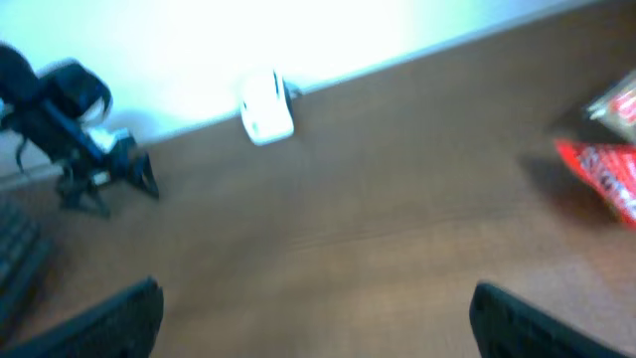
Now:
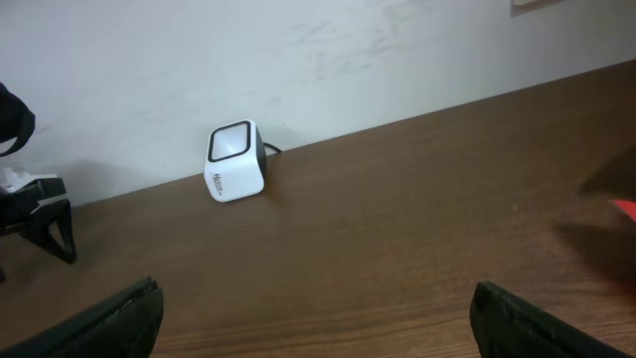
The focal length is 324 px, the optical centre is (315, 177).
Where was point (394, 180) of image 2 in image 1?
[402, 122]
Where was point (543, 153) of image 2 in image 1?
[525, 96]
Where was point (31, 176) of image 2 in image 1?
[111, 135]
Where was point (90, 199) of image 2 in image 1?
[139, 144]
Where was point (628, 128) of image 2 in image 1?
[599, 71]
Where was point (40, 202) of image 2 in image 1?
[128, 157]
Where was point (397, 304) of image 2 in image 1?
[405, 219]
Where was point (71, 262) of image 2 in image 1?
[156, 197]
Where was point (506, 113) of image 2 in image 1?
[502, 54]
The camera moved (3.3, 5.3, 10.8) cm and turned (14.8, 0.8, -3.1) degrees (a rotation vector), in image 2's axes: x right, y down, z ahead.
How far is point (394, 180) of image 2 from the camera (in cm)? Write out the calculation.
In image 1: (402, 122)
Lens distortion: small
With the camera's turn undone = (402, 122) rotated by (-14.8, -0.8, 3.1) degrees = (397, 211)
Parallax in y = 211 - 180 = 31 px
Pixels from centre = 211 - 177 = 34 px
Depth = (focal length × move down - pixels from centre × move ahead) / parallax = (324 × 5.3 - 34 × 10.8) / 31 = (1717.2 - 367.2) / 31 = 1350 / 31 = 43.5 cm
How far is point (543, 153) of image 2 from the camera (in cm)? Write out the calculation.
In image 1: (525, 96)
Lens distortion: small
With the camera's turn undone = (525, 96) rotated by (-14.8, -0.8, 3.1) degrees = (515, 192)
Parallax in y = 192 - 153 = 39 px
Pixels from centre = 192 - 177 = 15 px
Depth = (focal length × move down - pixels from centre × move ahead) / parallax = (324 × 5.3 - 15 × 10.8) / 39 = (1717.2 - 162) / 39 = 1555.2 / 39 = 39.9 cm
